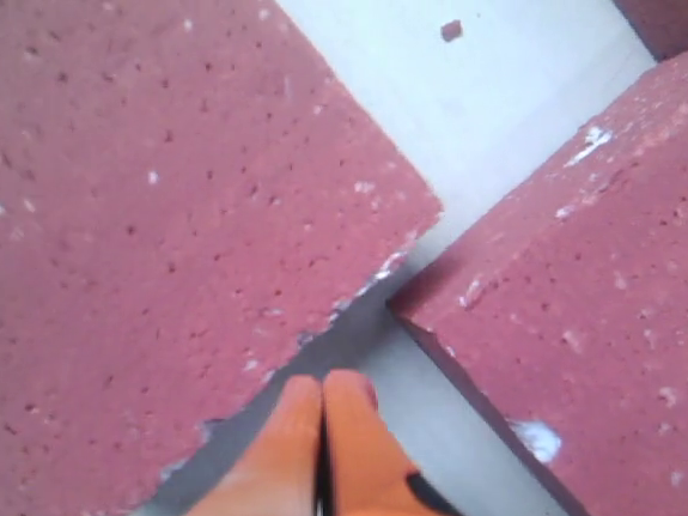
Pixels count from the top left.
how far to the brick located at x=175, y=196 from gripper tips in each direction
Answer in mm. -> left: 31; up: 42; forward: 20
